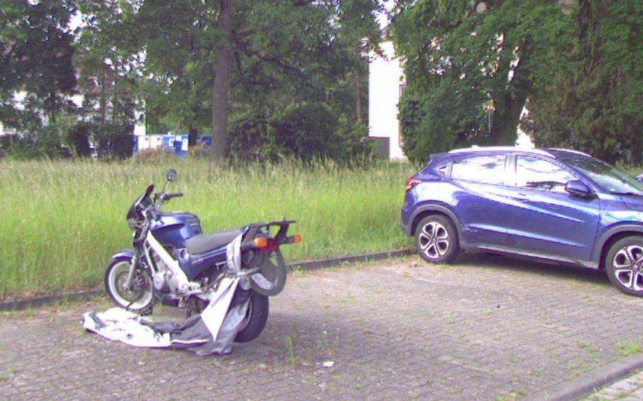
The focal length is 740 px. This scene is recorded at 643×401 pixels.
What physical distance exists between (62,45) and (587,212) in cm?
4609

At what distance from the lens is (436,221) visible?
10.5 m

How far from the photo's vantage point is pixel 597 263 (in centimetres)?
905

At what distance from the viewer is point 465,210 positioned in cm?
1012

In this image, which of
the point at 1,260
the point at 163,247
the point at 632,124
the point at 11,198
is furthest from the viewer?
the point at 632,124

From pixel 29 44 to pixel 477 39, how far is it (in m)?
31.6

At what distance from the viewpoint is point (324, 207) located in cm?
1157

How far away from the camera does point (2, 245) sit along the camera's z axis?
7.46 metres

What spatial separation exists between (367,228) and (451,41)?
21801 mm

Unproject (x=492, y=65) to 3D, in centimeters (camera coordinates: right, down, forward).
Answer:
(624, -482, 2807)

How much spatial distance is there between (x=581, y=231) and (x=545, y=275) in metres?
0.77

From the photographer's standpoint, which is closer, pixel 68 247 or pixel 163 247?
pixel 163 247

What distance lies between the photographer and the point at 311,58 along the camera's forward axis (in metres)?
31.7

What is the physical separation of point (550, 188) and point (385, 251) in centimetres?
241

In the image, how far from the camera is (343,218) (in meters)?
11.1

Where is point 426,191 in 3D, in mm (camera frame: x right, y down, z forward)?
(1430, -132, 10549)

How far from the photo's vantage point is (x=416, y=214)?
10.7m

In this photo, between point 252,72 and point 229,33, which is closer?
point 229,33

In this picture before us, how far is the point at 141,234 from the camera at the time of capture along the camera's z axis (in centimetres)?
655

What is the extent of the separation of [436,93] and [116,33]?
13.8 meters

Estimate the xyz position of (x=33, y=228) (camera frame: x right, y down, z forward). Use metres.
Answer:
(-3.17, 0.31, 7.87)

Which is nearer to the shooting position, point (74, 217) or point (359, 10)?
point (74, 217)

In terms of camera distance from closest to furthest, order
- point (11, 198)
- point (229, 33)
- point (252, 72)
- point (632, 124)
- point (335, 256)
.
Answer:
point (11, 198)
point (335, 256)
point (229, 33)
point (252, 72)
point (632, 124)
